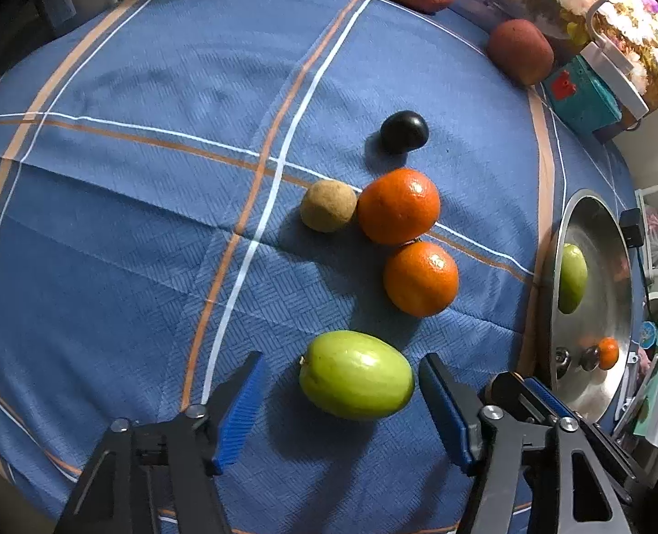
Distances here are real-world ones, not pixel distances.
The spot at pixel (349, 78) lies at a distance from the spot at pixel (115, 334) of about 196 mm.
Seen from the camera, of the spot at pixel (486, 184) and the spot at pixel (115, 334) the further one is the spot at pixel (486, 184).
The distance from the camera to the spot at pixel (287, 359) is 124 mm.
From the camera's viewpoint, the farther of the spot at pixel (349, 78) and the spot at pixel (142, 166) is the spot at pixel (349, 78).
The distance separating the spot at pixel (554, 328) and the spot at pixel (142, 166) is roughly 254 mm.
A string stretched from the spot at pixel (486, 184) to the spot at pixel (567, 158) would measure 167 mm.
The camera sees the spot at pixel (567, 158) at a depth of 200 mm.
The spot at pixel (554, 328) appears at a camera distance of 129 mm.
